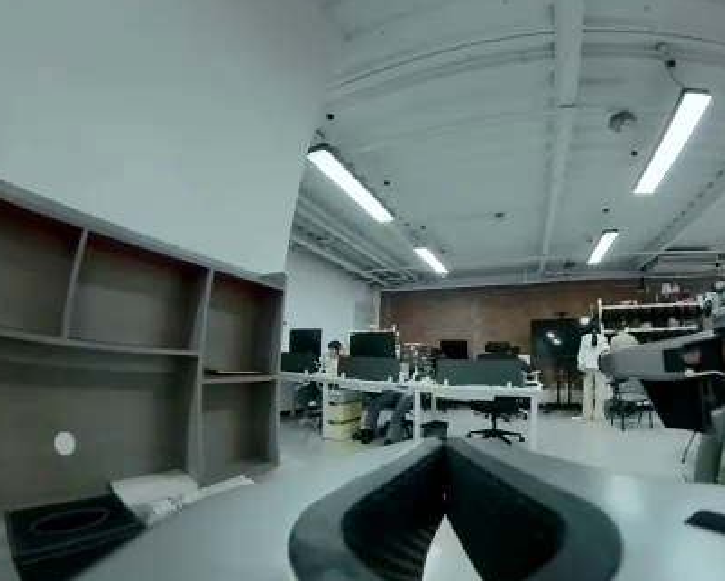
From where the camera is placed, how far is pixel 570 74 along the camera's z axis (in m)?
1.10

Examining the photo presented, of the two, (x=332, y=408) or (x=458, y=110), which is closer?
(x=458, y=110)

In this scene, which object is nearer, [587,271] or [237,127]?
[237,127]

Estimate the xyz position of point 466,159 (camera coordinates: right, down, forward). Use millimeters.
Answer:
(952, -1305, 2385)

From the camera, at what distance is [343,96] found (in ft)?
6.35

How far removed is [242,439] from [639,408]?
498.2 cm

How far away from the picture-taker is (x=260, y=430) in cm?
85.1

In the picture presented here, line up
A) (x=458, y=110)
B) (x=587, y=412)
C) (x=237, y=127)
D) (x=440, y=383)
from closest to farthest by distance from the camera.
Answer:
(x=237, y=127) < (x=458, y=110) < (x=440, y=383) < (x=587, y=412)

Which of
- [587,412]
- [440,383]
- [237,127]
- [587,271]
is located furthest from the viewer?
[587,271]

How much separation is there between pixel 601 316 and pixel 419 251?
3.31 m

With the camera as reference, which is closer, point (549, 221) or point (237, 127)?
point (237, 127)

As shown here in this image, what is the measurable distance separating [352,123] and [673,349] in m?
2.59

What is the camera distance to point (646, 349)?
142 millimetres

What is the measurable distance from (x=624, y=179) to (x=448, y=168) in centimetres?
197.7

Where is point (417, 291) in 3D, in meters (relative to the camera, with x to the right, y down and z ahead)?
(1.145, 0.017, 5.683)

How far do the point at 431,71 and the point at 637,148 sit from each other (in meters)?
2.01

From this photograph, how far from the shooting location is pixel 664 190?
179.3cm

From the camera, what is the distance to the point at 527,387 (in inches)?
81.94

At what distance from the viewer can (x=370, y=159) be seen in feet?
8.70

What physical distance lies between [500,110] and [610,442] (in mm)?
3629

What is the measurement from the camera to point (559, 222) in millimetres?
3116

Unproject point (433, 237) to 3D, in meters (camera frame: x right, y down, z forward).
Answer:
(1.112, -0.869, 4.226)

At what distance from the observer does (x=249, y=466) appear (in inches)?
29.68
